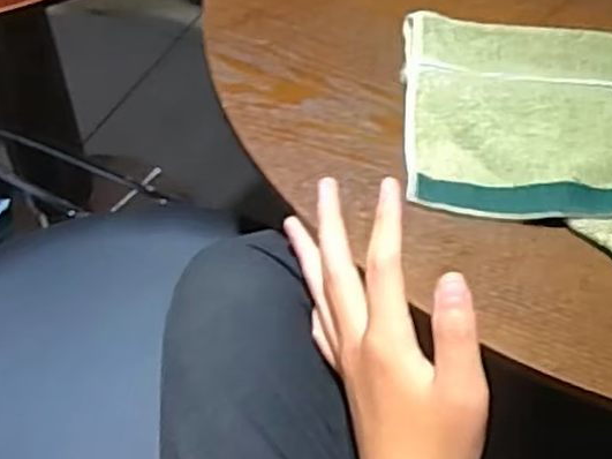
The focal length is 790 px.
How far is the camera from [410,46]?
54.0 cm

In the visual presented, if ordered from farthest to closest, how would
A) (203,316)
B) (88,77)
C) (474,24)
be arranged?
(88,77), (474,24), (203,316)

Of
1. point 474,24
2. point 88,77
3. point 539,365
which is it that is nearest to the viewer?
point 539,365

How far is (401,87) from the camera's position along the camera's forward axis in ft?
1.756

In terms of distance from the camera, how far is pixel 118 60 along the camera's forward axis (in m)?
1.743

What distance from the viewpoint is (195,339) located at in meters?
0.466

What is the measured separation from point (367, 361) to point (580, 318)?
114mm

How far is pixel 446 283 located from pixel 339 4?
27.4cm

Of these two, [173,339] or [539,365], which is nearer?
[539,365]

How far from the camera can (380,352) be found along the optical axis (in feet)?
1.354

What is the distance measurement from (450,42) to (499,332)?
21.7 cm

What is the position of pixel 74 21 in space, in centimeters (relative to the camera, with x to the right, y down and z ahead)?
(-49.8, -44.5, 164.8)

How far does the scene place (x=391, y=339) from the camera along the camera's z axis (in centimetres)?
41.3

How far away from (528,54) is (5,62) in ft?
2.352

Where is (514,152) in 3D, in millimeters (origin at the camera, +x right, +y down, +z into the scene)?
(123, -46, 488)

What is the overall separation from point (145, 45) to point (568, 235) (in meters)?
1.466

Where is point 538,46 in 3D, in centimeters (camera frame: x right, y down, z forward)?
(15.5, -12.4, 55.2)

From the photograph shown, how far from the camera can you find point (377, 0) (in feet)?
1.934

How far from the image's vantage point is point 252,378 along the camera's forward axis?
0.455 metres

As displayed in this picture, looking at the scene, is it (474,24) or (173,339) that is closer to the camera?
(173,339)

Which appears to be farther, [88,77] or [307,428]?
[88,77]

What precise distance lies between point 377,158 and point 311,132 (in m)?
0.046

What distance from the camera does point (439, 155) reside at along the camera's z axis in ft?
1.626
